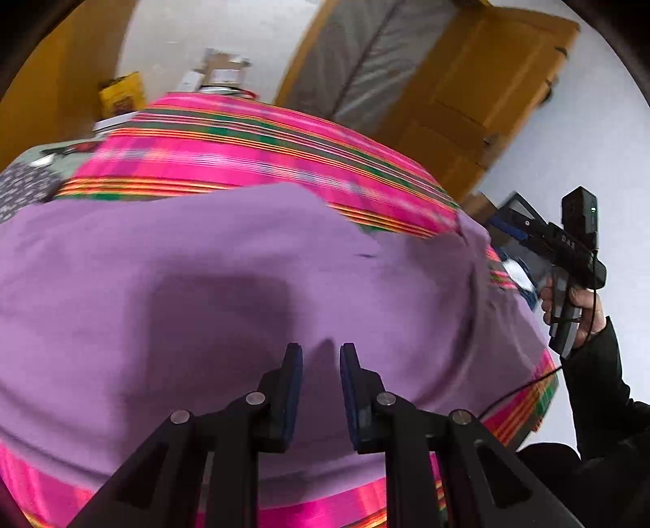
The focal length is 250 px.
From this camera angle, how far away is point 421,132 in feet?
3.799

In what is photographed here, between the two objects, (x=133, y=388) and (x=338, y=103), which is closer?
(x=133, y=388)

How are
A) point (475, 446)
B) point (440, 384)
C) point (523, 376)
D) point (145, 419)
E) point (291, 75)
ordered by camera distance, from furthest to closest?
point (291, 75), point (523, 376), point (440, 384), point (145, 419), point (475, 446)

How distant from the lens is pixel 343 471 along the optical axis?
4.02 inches

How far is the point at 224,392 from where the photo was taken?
0.349 ft

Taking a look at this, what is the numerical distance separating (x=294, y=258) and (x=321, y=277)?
0.071 feet

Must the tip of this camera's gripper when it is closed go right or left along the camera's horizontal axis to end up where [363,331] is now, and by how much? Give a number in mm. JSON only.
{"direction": "right", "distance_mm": 27}

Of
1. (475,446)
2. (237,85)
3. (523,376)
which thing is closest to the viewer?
(475,446)

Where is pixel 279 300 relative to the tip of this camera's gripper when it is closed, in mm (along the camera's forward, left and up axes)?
(15, 25, 26)

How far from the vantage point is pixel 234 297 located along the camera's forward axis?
136 mm

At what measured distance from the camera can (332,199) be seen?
0.281 metres

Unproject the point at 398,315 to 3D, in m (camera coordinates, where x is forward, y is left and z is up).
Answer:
(0.174, -0.055, -0.022)

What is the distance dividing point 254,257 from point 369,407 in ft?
0.367

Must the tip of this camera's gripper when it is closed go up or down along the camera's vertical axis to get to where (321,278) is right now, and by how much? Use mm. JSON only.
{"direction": "up", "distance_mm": 39}

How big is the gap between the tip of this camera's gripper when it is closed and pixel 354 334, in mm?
29

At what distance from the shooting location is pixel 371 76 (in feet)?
4.010

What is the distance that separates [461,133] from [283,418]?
1.305 meters

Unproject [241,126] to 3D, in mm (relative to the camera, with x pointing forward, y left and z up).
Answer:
(322, 129, 250)

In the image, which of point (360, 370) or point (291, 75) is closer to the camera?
point (360, 370)

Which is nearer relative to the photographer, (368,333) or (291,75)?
(368,333)

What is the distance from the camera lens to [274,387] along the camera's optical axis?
3.31 inches

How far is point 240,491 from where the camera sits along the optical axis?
39mm

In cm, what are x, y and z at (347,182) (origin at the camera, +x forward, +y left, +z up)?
(32.9, -3.5, 14.4)

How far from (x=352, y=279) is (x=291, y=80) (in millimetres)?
1357

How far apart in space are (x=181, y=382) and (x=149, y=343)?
0.026 m

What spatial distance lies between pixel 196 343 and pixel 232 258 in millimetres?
57

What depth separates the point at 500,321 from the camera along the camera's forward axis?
271 millimetres
